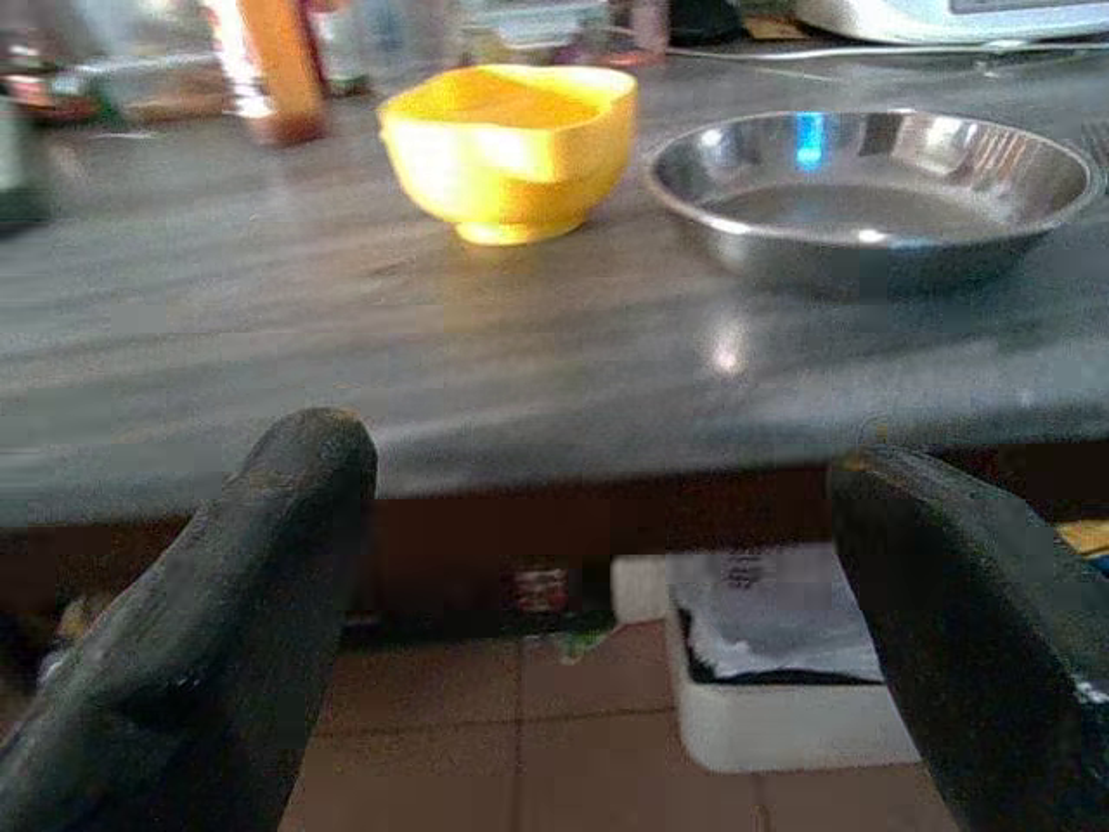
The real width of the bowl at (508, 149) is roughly 9.8 cm.
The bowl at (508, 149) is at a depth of 24.8 cm.
